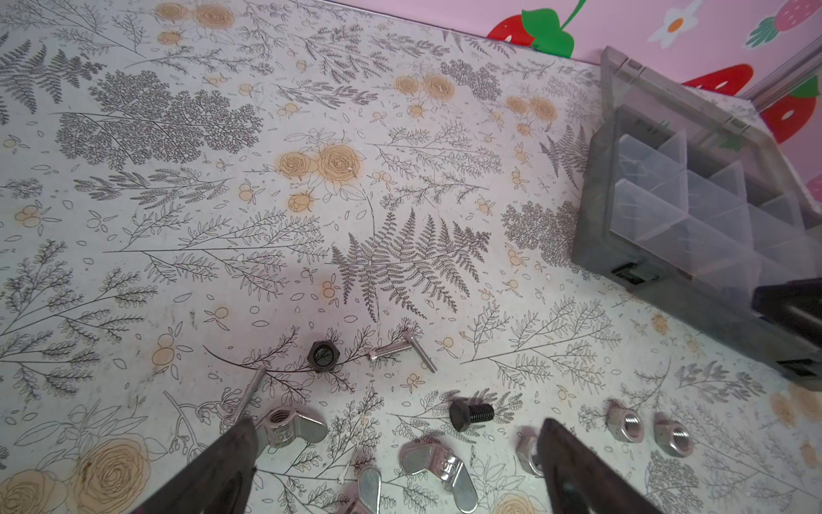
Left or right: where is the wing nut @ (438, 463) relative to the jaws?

right

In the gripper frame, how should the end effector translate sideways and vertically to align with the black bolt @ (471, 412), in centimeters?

5.1 centimeters to the right and 9.7 centimeters down

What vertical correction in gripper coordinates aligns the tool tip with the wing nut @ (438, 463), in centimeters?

11.1 centimeters down

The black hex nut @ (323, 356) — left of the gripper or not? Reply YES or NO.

YES

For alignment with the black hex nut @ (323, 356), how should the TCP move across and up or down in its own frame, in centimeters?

5.8 centimeters to the left and 6.5 centimeters down

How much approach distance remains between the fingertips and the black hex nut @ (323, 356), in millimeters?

101 millimeters

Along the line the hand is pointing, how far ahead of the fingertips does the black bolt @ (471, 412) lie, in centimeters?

8.0 centimeters

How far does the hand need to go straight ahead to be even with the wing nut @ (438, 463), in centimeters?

5.5 centimeters

